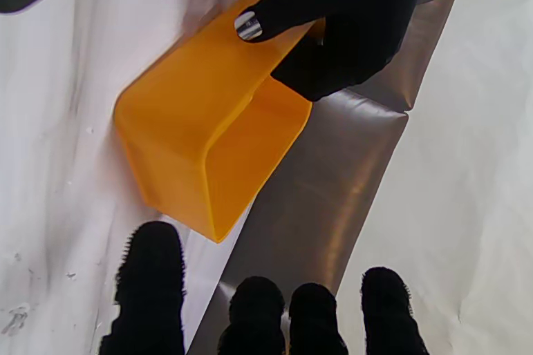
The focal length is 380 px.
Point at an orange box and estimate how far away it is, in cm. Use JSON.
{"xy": [209, 117], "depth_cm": 20.1}
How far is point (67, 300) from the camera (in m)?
0.23
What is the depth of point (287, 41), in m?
0.24
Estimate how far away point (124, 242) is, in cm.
27.2
